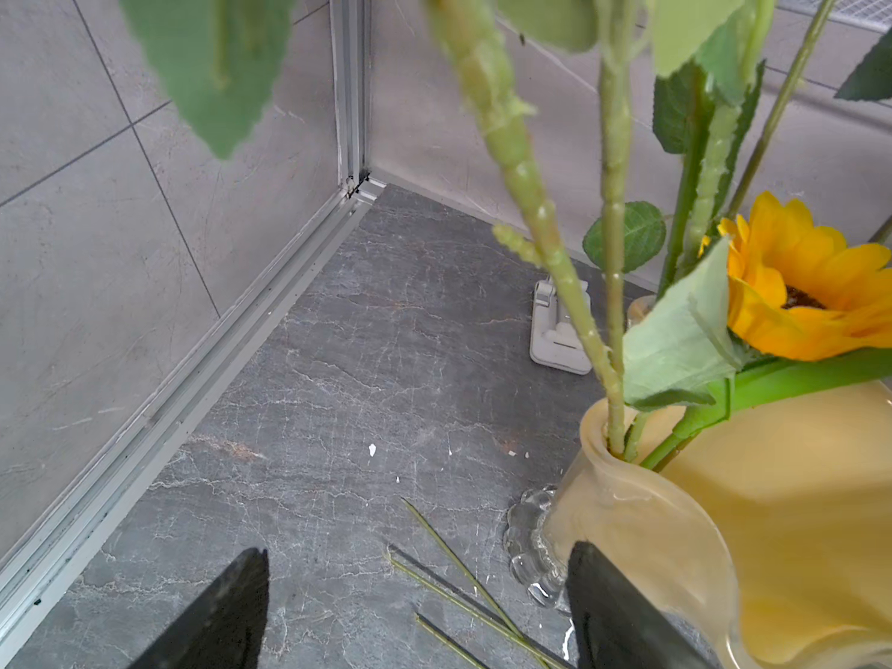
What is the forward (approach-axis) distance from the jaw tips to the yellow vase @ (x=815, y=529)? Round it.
About 0.06 metres.
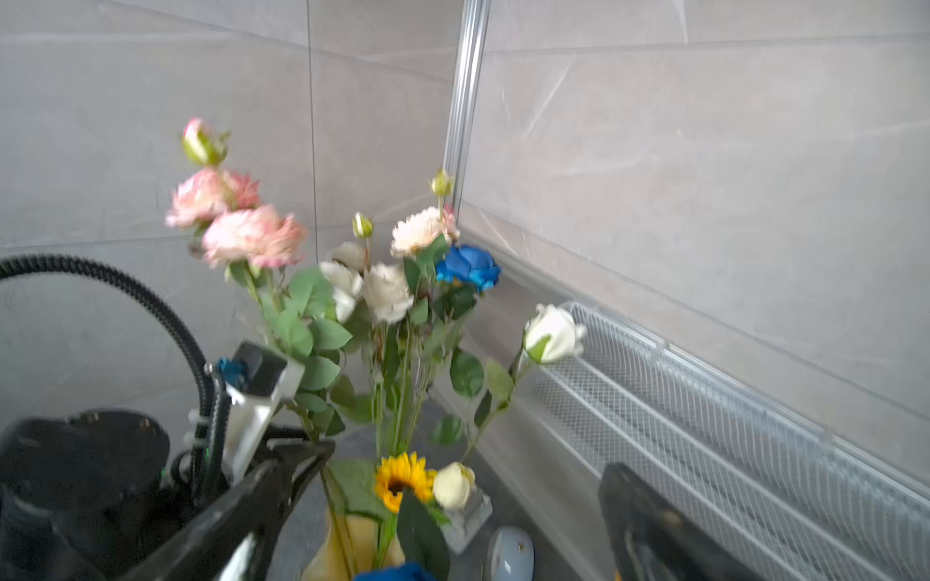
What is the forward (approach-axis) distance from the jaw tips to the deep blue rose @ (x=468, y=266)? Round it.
About 0.27 metres.
